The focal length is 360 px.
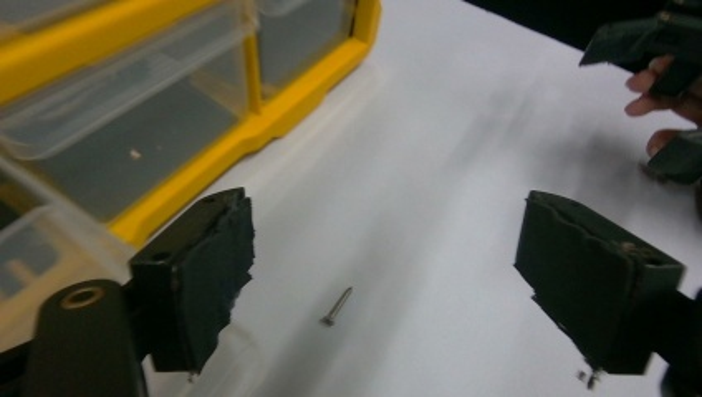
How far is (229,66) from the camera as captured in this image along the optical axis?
0.620 feet

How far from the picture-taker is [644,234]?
0.258 meters

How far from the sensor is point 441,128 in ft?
0.942

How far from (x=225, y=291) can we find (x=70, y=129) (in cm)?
9.3

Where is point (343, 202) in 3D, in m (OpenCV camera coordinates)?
(-0.004, 0.003, 0.234)

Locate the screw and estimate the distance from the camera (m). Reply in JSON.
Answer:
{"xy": [336, 305], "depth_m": 0.195}

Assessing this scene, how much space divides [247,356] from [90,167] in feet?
0.364

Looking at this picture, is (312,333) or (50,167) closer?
(50,167)

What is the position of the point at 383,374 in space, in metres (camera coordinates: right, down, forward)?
(0.017, 0.089, 0.180)

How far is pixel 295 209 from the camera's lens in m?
0.226

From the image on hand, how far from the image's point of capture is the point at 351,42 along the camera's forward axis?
0.293 metres

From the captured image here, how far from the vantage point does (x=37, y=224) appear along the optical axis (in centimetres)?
10.2

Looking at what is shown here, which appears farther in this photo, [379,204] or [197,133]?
[379,204]

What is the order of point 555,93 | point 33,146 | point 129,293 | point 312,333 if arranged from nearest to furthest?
1. point 129,293
2. point 33,146
3. point 312,333
4. point 555,93

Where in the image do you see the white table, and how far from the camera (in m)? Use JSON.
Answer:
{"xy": [462, 166], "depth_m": 0.268}

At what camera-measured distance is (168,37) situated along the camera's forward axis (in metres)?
0.142

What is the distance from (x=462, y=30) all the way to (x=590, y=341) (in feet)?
1.218

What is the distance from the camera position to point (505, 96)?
12.69 inches

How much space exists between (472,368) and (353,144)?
0.531 ft
